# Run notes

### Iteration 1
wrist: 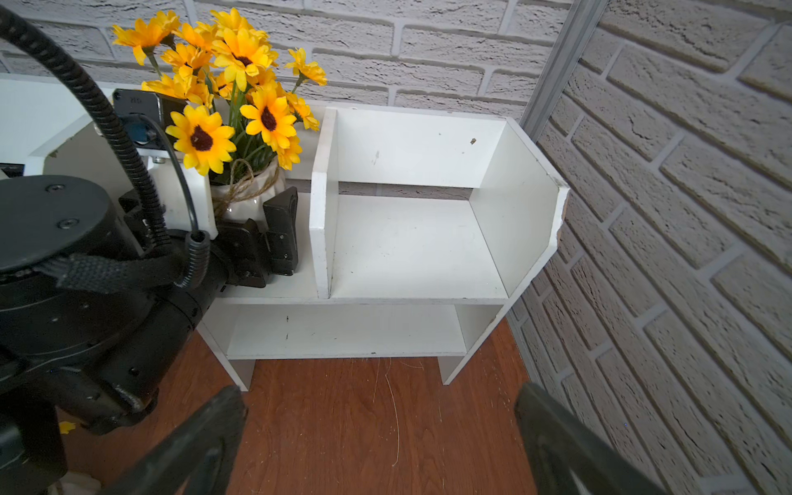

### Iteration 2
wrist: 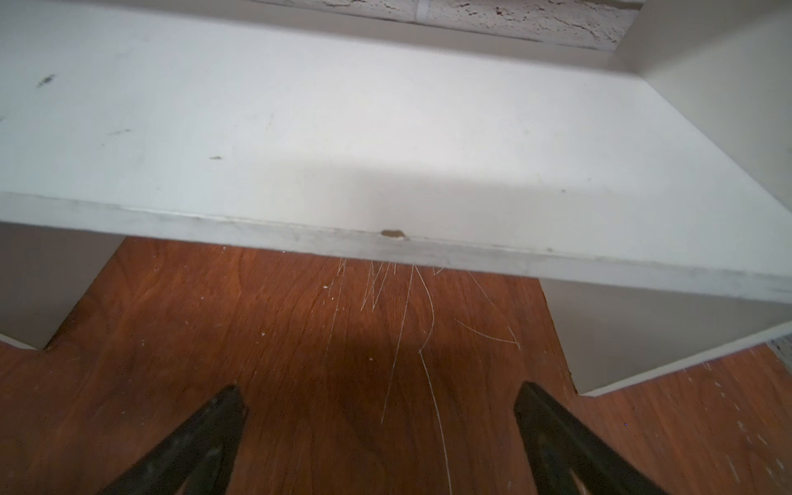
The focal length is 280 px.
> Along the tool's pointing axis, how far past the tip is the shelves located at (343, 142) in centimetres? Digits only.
2.9
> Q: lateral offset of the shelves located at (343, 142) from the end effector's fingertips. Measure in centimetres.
1.4 left
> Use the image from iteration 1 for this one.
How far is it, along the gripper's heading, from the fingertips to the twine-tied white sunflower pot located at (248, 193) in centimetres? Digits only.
15.3
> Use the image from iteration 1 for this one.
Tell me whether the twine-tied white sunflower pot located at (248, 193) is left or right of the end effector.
left
